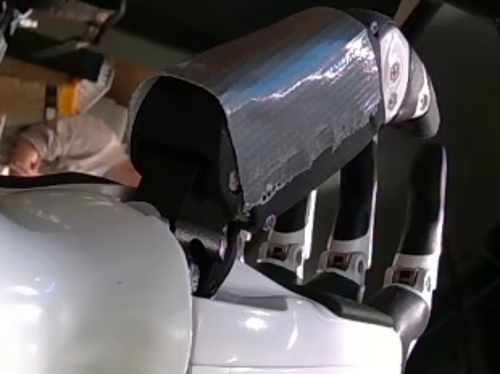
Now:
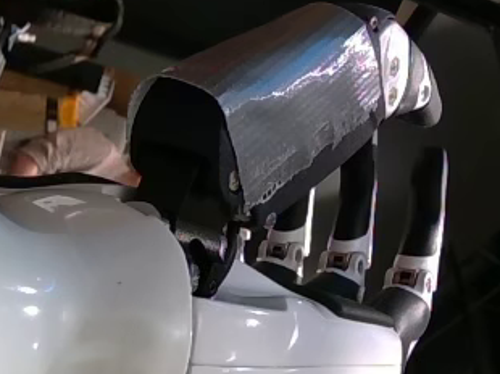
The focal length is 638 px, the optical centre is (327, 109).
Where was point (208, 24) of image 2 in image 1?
[210, 15]
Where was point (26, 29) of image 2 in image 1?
[28, 15]
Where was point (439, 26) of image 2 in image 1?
[442, 21]
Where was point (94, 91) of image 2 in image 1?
[93, 79]
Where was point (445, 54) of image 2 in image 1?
[446, 50]
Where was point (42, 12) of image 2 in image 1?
out of view
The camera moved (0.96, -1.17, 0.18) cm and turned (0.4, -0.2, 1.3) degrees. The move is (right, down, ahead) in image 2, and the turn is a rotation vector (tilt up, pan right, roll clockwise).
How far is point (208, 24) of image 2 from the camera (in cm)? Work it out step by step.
Same point in image 1: (210, 15)
Lens distortion: small
Without the rotation = (210, 15) rotated by (-0.4, 0.2, -1.3) degrees = (210, 22)
Parallax in x = 210 - 208 = 2 px, too small to triangulate
Depth by eye ~ 363.2 cm
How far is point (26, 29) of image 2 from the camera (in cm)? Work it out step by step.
Same point in image 1: (28, 15)
Lens distortion: small
Without the rotation = (28, 15) rotated by (-0.4, 0.2, -1.3) degrees = (29, 26)
Parallax in x = 29 - 26 = 3 px, too small to triangulate
Depth by eye ~ 209.3 cm
